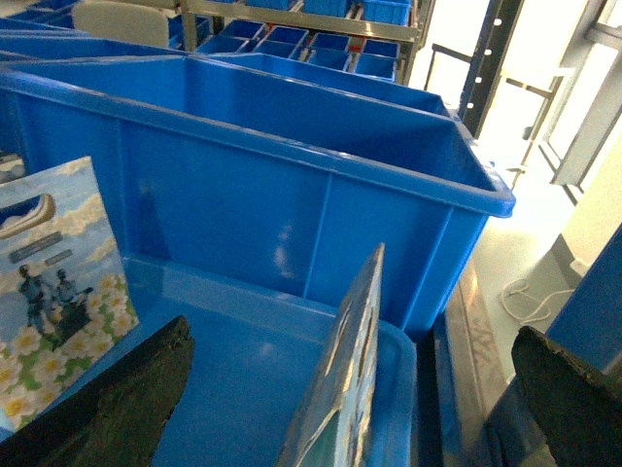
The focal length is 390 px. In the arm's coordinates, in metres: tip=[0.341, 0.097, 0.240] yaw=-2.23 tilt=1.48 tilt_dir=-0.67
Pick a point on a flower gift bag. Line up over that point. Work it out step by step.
Flower gift bag: pixel (65, 305)
Spot straight below the gripper: (336, 416)
Offset right in the picture ~ -0.187 m
Offset up in the picture ~ 0.132 m
Picture right, in the arm's axes = (cos(yaw), sin(yaw)) = (cos(-2.23), sin(-2.23)) = (-0.612, -0.790)
Picture up, in the arm's axes = (-sin(yaw), cos(yaw)) = (0.790, -0.612)
Move = offset right * picture right + offset up * picture up = -0.187 * (-0.612, -0.790) + 0.132 * (0.790, -0.612) = (0.219, 0.067) m
Goal = tip + move = (0.341, 0.097) + (0.219, 0.067) = (0.560, 0.164) m
Length of the move = sqrt(0.219**2 + 0.067**2) = 0.229 m
Already lined up (within 0.02 m)? 0.229 >= 0.02, so no
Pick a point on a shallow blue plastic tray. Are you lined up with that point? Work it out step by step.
Shallow blue plastic tray: pixel (296, 194)
Spot straight below the gripper: (336, 416)
Offset right in the picture ~ -0.025 m
Offset up in the picture ~ 0.221 m
Picture right, in the arm's axes = (cos(yaw), sin(yaw)) = (cos(-2.23), sin(-2.23)) = (-0.612, -0.790)
Picture up, in the arm's axes = (-sin(yaw), cos(yaw)) = (0.790, -0.612)
Move = offset right * picture right + offset up * picture up = -0.025 * (-0.612, -0.790) + 0.221 * (0.790, -0.612) = (0.190, -0.116) m
Goal = tip + move = (0.341, 0.097) + (0.190, -0.116) = (0.531, -0.019) m
Length of the move = sqrt(0.190**2 + (-0.116)**2) = 0.223 m
Lined up (within 0.02 m)? 0.223 >= 0.02, so no
